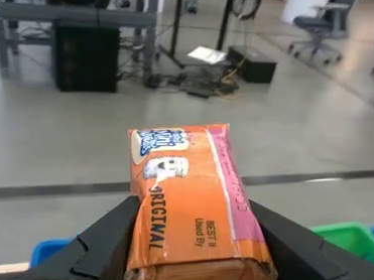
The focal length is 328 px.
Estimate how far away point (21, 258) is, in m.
1.214
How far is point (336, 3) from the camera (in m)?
3.879
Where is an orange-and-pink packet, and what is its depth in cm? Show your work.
Position in the image: (188, 211)
Edge pixels: (134, 228), (260, 228)
Size in the image = 260 − 134 = 126 px
True size ≈ 3.1 cm
Distance from the camera = focal length × true size ÷ size in the image = 328 × 3.1 ÷ 126 = 8.1 cm
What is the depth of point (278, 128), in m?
2.359
